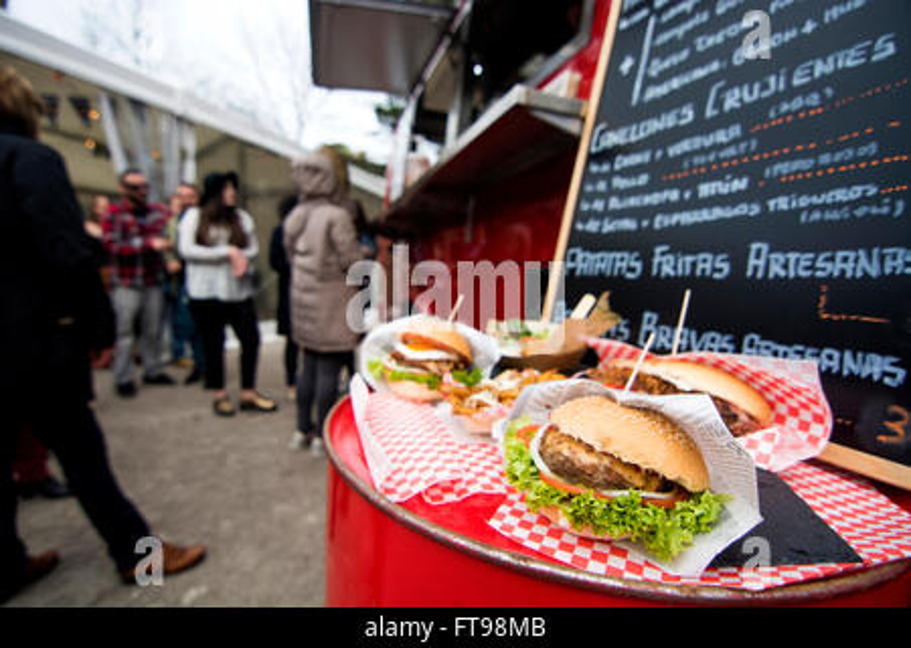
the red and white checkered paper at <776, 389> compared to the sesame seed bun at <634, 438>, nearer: sesame seed bun
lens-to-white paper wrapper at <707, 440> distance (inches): 12.2
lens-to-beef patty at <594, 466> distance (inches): 13.1
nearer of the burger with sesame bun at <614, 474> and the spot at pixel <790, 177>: burger with sesame bun at <614, 474>
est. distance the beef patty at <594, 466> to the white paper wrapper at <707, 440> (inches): 2.8
